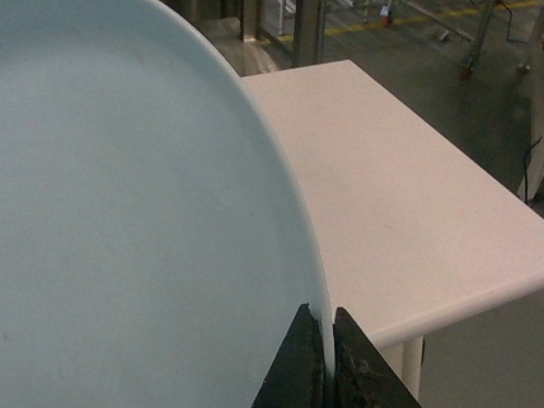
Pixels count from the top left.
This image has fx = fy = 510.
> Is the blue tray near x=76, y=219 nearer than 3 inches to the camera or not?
nope
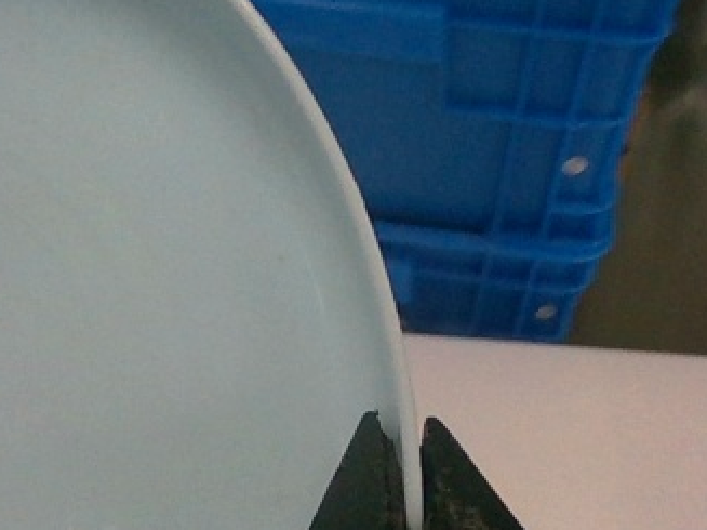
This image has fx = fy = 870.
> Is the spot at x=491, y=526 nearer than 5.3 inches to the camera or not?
yep
